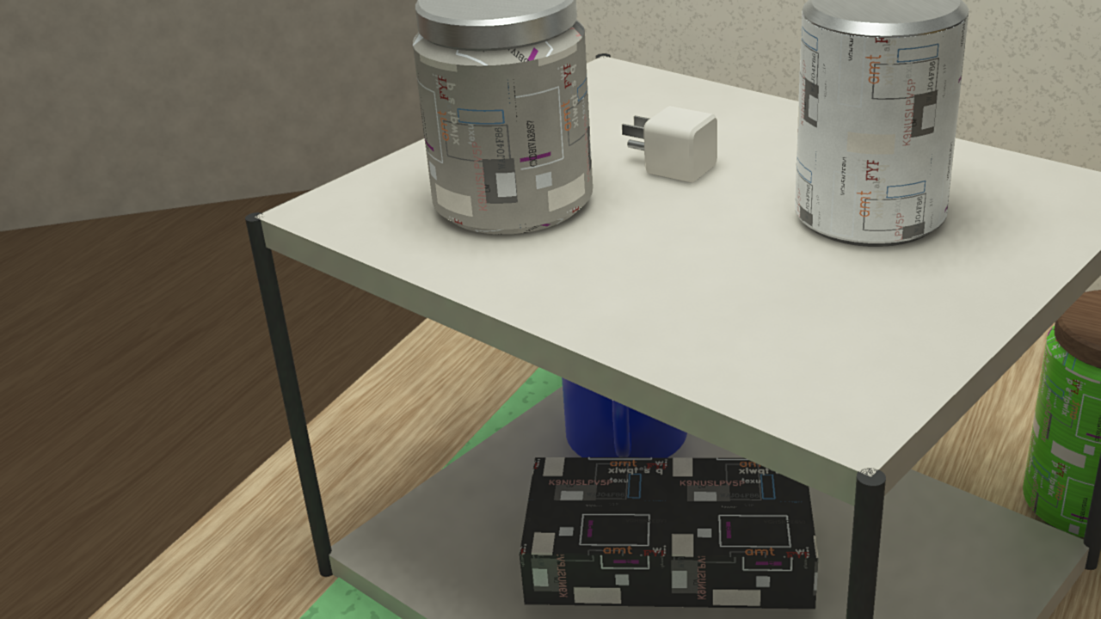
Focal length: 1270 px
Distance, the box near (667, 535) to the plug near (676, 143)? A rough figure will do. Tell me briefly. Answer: ~9 inches
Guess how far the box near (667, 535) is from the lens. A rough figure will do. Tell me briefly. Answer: About 29 inches from the camera.
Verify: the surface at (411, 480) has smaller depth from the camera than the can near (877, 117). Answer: No.
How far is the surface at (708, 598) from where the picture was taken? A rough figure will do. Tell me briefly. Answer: About 29 inches.
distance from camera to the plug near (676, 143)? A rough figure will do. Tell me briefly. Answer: 26 inches or so.
